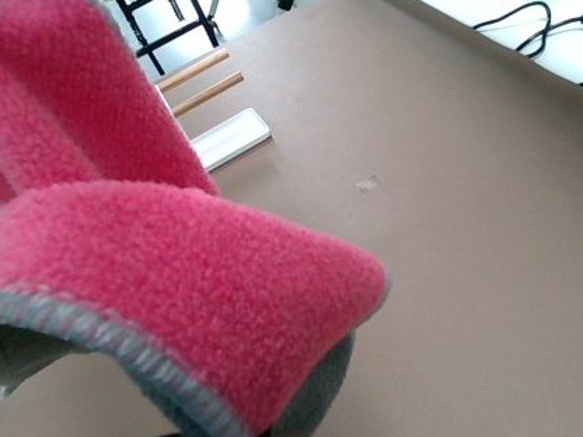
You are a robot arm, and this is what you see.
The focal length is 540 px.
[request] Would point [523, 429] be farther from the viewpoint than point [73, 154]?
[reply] yes
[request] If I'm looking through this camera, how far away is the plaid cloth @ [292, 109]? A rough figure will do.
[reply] no plaid cloth in this image
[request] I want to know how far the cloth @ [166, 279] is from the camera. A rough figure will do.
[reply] 11 centimetres
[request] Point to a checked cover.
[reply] not in the image
